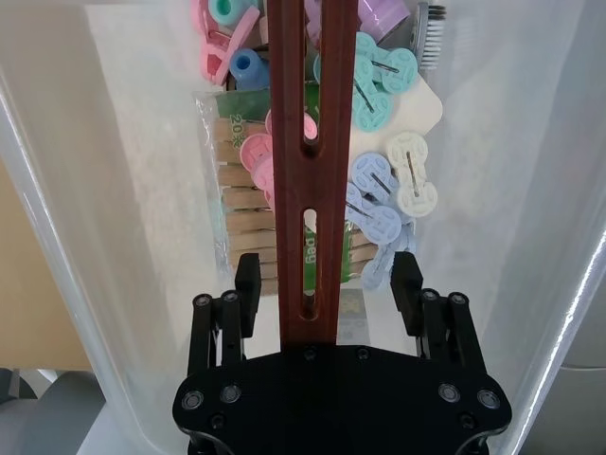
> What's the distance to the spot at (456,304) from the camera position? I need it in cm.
14.9 cm
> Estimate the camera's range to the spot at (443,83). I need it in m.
0.240 m
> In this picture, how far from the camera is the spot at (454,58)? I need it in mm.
234 mm
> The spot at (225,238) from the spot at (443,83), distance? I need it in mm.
182 mm
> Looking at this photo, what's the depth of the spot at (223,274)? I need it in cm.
28.8 cm
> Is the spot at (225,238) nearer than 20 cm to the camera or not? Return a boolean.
false
